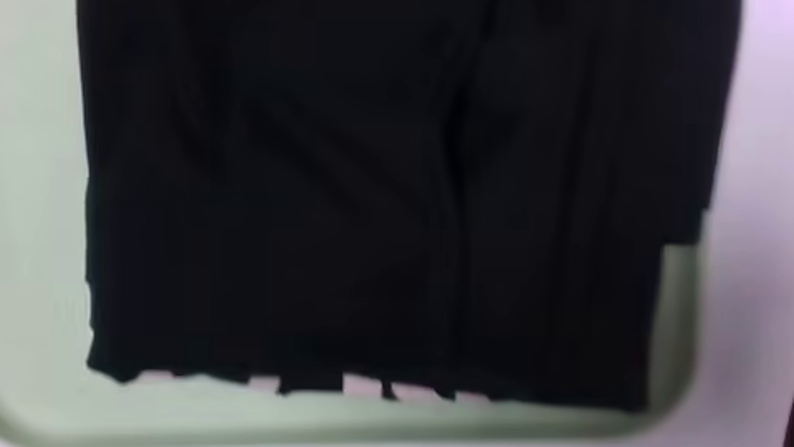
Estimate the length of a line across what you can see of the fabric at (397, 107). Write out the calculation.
Physical span ≈ 22.8 cm
Edges: (85, 107), (723, 107)
Span in the image = 723 - 85 = 638 px
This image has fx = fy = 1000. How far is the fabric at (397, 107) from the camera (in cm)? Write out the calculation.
Depth = focal length · physical span / span in the image = 1000 · 22.8 / 638 = 35.7 cm
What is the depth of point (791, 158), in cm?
37.1
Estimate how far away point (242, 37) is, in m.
0.35
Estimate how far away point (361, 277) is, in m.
0.36
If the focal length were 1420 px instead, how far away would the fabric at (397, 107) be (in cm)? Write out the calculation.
Depth = focal length · physical span / span in the image = 1420 · 22.8 / 638 = 50.7 cm
